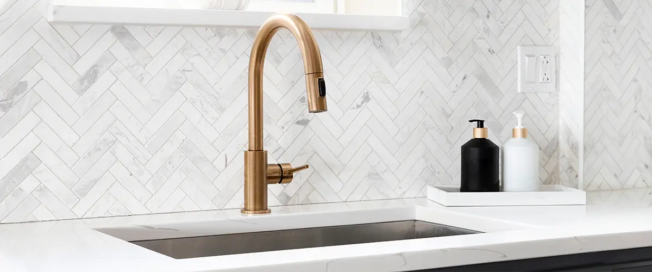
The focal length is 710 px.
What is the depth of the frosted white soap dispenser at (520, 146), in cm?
155.4
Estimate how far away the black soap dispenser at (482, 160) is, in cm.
153.3
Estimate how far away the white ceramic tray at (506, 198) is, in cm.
151.0
